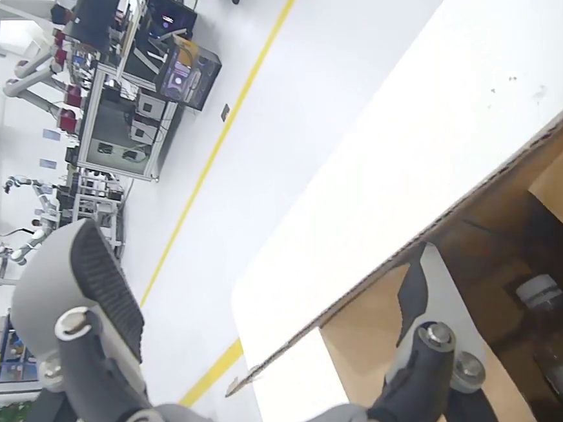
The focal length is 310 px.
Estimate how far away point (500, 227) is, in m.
0.218
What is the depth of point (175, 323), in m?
2.609
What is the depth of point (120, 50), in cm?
270.0
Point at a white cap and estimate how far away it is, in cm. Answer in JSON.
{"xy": [540, 288], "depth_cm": 24.1}
